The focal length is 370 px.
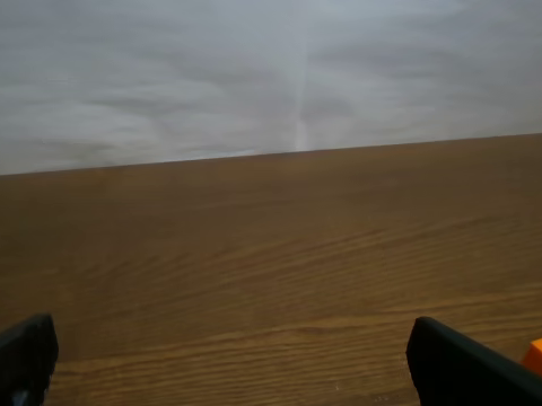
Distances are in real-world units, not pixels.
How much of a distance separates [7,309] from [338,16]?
0.591 metres

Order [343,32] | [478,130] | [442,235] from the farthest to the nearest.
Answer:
1. [478,130]
2. [343,32]
3. [442,235]

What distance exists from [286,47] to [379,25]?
0.517ft

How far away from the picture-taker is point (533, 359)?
248 millimetres

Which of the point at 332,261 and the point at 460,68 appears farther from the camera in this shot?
the point at 460,68

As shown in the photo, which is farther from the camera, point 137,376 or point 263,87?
point 263,87

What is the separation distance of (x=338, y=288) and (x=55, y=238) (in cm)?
32.8

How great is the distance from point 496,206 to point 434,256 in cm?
17.6

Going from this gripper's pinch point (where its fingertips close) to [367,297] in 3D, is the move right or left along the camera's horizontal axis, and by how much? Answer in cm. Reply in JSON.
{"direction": "right", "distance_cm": 10.3}

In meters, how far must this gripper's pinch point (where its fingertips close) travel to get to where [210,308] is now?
0.251

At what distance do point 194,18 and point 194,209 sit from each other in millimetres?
284

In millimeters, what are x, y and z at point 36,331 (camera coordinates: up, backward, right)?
(-32, -85, -59)

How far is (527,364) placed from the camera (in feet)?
0.826

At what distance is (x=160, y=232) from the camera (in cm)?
43.7

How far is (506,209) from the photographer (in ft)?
1.745

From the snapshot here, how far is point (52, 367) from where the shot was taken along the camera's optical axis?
9.3 centimetres

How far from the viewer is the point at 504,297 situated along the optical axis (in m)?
0.378

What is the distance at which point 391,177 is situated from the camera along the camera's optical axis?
601 millimetres

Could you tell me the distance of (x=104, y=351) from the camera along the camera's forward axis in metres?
0.285

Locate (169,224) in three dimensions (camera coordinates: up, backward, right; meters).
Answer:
(-0.028, -0.450, -0.128)

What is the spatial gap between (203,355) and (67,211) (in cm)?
30.3

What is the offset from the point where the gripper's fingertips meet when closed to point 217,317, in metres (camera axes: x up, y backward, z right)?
(-0.067, -0.230, -0.038)

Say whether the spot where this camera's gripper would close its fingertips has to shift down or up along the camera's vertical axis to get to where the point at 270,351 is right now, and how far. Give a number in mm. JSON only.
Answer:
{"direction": "down", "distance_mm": 85}

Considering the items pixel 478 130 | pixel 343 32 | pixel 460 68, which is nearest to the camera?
pixel 343 32

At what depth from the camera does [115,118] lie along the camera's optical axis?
0.563m

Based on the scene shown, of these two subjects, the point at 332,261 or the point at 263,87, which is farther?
the point at 263,87

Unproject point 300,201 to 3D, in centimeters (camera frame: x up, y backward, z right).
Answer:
(0.2, -52.0, 4.0)
